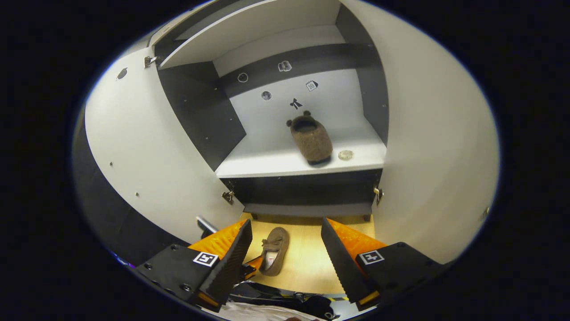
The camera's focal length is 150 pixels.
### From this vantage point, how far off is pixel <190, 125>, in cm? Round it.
Around 33 centimetres

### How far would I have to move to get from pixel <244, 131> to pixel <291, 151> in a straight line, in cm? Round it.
Around 32 centimetres

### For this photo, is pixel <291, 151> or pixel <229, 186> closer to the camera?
Pixel <291, 151>

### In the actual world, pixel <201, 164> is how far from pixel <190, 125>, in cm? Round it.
Around 14 centimetres

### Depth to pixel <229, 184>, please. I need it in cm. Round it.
Around 45 centimetres

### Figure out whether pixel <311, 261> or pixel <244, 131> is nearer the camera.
Pixel <311, 261>

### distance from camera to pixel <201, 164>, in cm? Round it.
Around 36 centimetres

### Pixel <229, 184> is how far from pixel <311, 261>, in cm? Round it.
Around 42 centimetres

